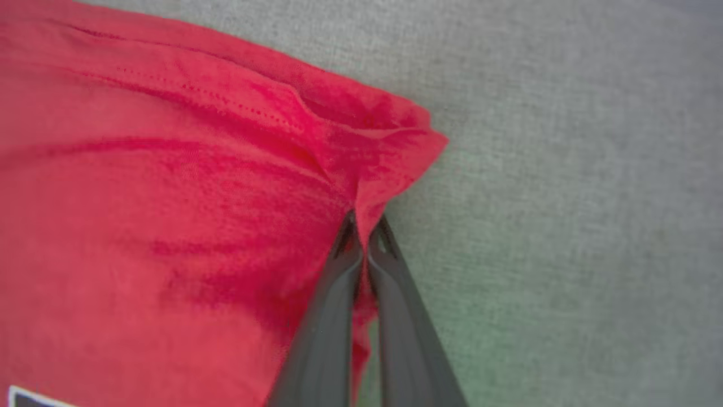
Looking through the camera, point (560, 29) is about 97 millimetres away.
From where the picture was taken, point (605, 375) is about 100 millimetres away.
Seen from the camera, point (562, 224) lies at a depth of 101 millimetres.
